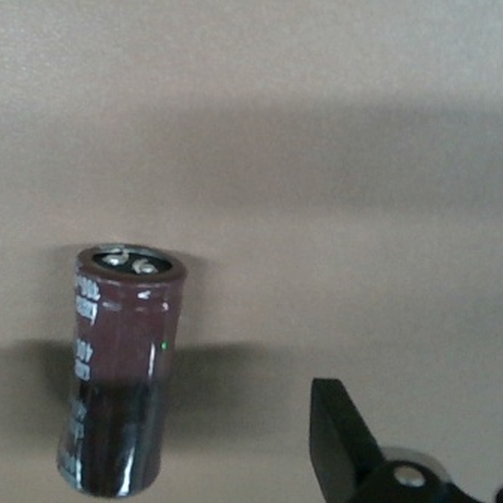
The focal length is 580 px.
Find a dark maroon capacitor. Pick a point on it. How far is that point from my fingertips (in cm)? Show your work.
Where the fingertips would meet: pixel (139, 409), depth ~ 16.4 cm
Dark maroon capacitor: pixel (129, 285), depth ~ 14.2 cm
Ahead = object depth - fingertip depth = 14.2 - 16.4 = -2.2 cm
Right of the fingertips ~ -0.1 cm
Down from the fingertips ~ -3.9 cm
Distance = sqrt(ahead**2 + right**2 + down**2) = sqrt((-2.2)**2 + (-0.1)**2 + (-3.9)**2) = 4.5 cm
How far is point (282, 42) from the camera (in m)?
0.16
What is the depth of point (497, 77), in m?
0.16
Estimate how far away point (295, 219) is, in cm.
16.6
